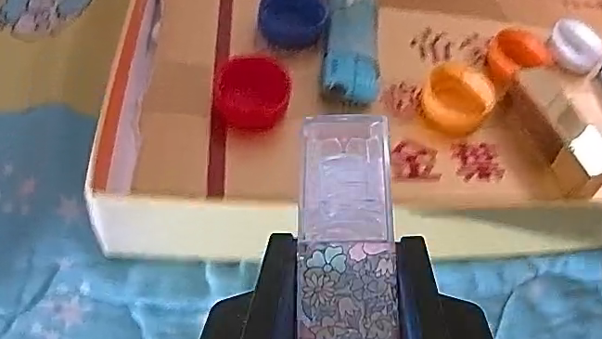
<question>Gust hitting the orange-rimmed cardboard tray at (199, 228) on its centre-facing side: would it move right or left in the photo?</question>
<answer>left</answer>
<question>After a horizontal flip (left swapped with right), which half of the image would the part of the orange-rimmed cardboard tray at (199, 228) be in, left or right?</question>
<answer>right</answer>
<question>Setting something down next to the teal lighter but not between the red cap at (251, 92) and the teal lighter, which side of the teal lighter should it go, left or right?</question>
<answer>right</answer>
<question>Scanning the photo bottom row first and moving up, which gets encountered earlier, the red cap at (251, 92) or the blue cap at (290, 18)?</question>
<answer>the red cap</answer>
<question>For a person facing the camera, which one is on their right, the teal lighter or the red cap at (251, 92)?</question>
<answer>the red cap</answer>
